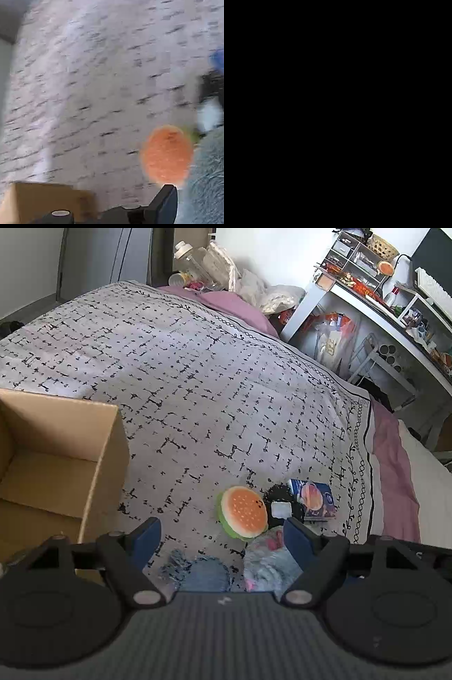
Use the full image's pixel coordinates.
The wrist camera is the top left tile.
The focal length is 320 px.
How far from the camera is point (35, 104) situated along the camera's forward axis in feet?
1.883

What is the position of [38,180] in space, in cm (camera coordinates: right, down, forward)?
(-11.7, 10.3, 48.5)

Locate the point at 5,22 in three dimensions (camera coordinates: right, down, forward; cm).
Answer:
(-60.3, -46.8, 163.9)

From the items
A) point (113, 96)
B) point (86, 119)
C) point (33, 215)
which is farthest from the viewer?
point (86, 119)

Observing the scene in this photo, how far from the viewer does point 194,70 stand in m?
0.275

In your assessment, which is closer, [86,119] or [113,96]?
[113,96]

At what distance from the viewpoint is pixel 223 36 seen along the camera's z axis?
258 millimetres

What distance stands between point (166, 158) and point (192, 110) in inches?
2.04

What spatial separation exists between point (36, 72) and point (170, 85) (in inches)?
14.67

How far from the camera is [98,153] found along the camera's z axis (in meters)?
0.361

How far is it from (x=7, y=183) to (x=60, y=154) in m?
0.212

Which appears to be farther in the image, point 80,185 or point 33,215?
point 80,185

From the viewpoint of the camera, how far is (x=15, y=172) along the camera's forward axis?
57.3 cm

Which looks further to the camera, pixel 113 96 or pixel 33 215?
pixel 113 96

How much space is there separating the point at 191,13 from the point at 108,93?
0.439 feet

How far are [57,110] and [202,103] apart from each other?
0.958 ft

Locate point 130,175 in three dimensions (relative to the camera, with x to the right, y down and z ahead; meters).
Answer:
(0.016, 0.061, 0.309)

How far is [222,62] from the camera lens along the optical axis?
0.231 m

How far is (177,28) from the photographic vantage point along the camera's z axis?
0.310 metres

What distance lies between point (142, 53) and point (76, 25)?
0.753 feet

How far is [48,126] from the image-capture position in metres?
0.502

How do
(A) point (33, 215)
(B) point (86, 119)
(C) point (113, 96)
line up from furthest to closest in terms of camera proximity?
1. (B) point (86, 119)
2. (C) point (113, 96)
3. (A) point (33, 215)

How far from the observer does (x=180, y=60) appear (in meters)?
0.292
